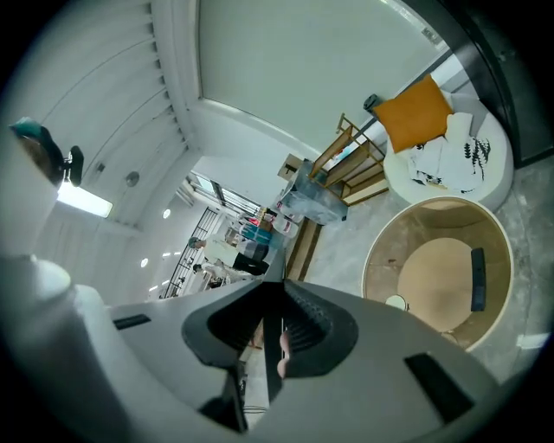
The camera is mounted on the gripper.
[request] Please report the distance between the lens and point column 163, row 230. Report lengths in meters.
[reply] Estimated at 5.65 meters.
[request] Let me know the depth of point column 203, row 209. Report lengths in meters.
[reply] 6.67 meters.
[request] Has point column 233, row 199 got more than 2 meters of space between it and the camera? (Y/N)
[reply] Y
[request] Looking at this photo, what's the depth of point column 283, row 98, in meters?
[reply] 1.13 meters from the camera.
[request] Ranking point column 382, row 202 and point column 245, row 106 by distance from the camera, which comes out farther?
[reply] Point column 245, row 106 is farther.
